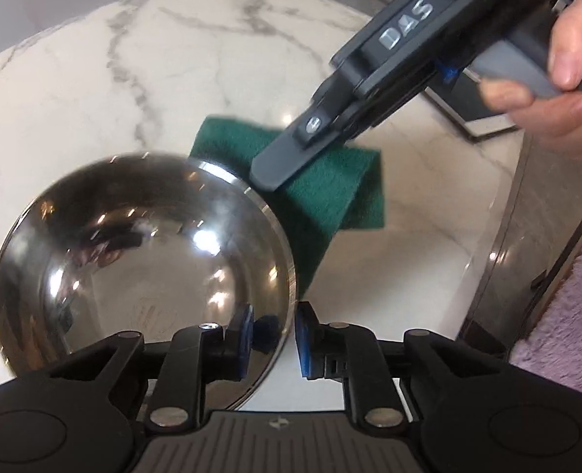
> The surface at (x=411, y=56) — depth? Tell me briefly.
The scene depth at the surface at (x=411, y=56) is 114mm.
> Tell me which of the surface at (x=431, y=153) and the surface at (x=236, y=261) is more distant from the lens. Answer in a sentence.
Of the surface at (x=431, y=153) and the surface at (x=236, y=261), the more distant from the viewpoint is the surface at (x=431, y=153).
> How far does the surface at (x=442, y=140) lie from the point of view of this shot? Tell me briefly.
The surface at (x=442, y=140) lies at roughly 354mm from the camera.
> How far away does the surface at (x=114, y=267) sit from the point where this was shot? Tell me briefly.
The surface at (x=114, y=267) sits 165mm from the camera.
